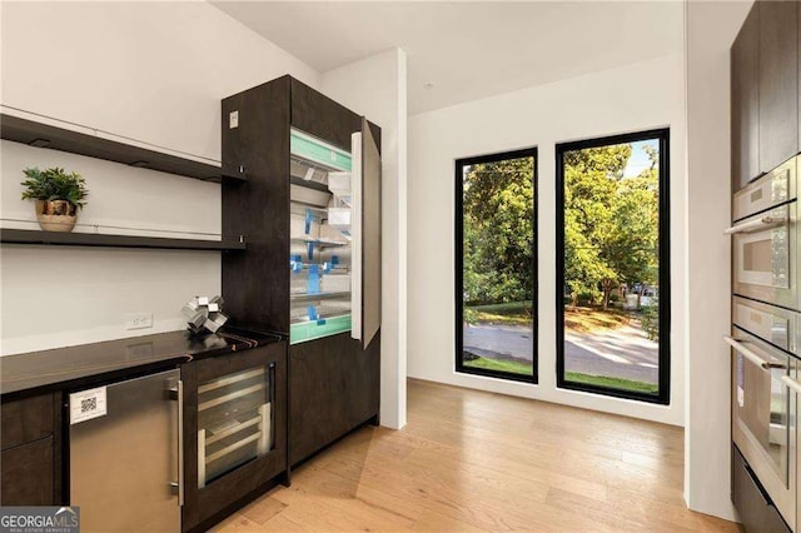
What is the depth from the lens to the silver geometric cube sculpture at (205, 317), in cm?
215.2
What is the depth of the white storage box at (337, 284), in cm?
265.6
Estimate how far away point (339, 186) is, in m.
2.547
